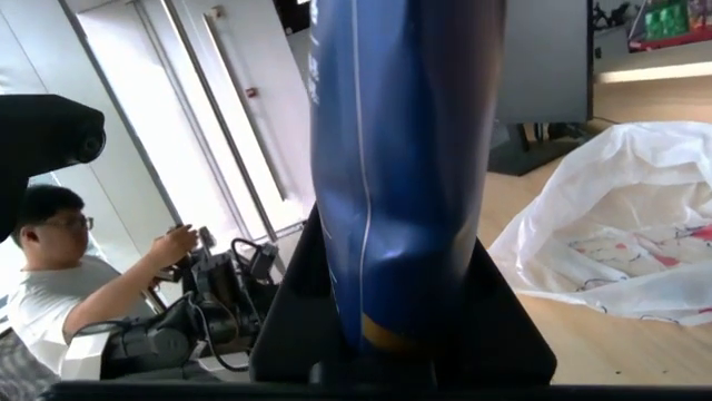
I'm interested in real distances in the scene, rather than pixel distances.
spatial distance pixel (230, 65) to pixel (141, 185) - 1.23 m
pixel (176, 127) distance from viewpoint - 3.01 m
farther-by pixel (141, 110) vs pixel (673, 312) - 2.56 m
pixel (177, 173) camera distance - 3.06 m
